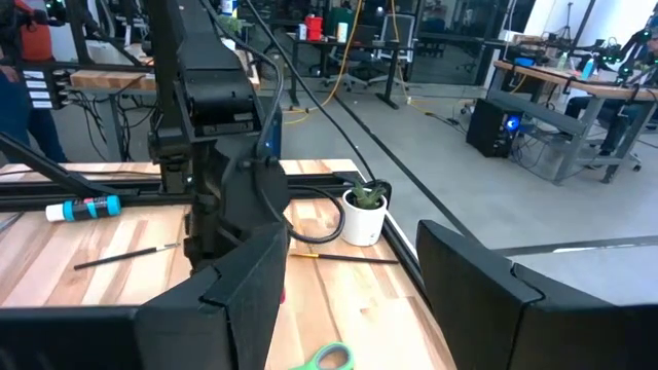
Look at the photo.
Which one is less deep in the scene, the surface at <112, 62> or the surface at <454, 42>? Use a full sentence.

The nearer to the camera, of the surface at <112, 62> and the surface at <454, 42>, is the surface at <112, 62>.

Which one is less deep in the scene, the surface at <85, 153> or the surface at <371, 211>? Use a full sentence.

The nearer to the camera, of the surface at <85, 153> and the surface at <371, 211>, is the surface at <371, 211>.

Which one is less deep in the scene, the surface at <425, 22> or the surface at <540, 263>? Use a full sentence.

The nearer to the camera, of the surface at <425, 22> and the surface at <540, 263>, is the surface at <540, 263>.

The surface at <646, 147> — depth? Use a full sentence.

The surface at <646, 147> lies at roughly 3.96 metres from the camera.

